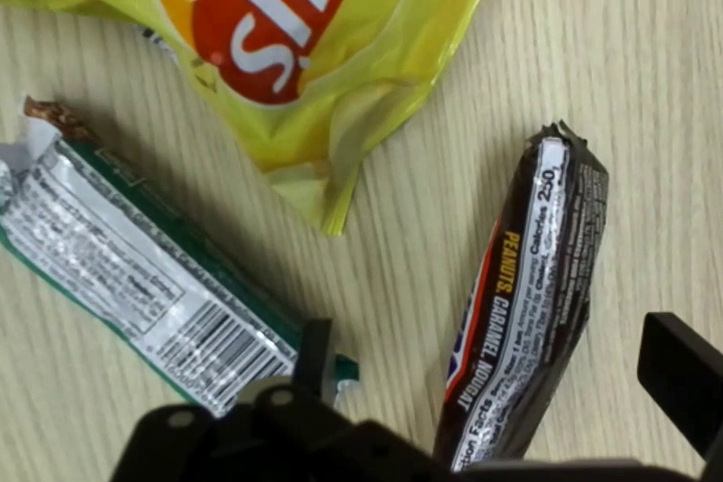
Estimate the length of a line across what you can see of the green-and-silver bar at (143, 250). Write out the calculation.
Actual size ≈ 3.9 cm
Endpoints: (91, 314), (178, 210)
Size in the image = √((178 − 91)² + (314 − 210)²) = 136 px
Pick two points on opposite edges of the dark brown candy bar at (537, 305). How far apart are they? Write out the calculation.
Actual size ≈ 3.7 cm
Endpoints: (474, 284), (586, 322)
Size in the image = √((586 − 474)² + (322 − 284)²) = 118 px
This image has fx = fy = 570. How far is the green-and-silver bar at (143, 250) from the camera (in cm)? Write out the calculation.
Distance from the camera = focal length × actual size ÷ size in the image = 570 × 3.9 ÷ 136 = 16.3 cm
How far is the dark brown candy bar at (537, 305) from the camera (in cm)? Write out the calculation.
Distance from the camera = focal length × actual size ÷ size in the image = 570 × 3.7 ÷ 118 = 17.9 cm
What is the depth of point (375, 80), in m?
0.148
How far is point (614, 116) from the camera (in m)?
0.182
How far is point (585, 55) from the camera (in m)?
0.178
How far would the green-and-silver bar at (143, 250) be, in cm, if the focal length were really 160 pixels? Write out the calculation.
Distance from the camera = focal length × actual size ÷ size in the image = 160 × 3.9 ÷ 136 = 4.6 cm
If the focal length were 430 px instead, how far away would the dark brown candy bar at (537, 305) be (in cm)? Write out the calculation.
Distance from the camera = focal length × actual size ÷ size in the image = 430 × 3.7 ÷ 118 = 13.5 cm
